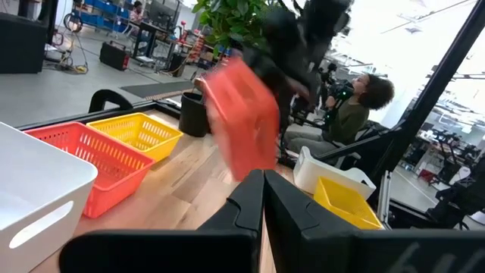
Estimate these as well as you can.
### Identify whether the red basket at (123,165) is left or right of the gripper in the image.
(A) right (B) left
B

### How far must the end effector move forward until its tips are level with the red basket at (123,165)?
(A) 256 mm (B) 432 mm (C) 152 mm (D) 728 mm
A

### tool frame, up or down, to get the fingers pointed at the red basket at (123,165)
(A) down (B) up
A

